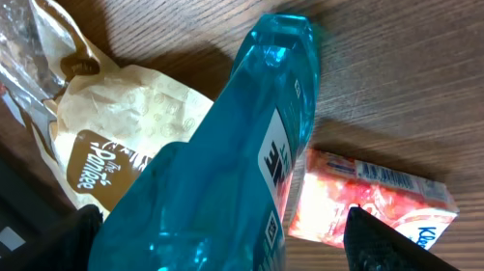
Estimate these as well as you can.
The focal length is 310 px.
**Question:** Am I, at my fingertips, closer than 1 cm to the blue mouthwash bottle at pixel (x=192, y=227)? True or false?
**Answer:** false

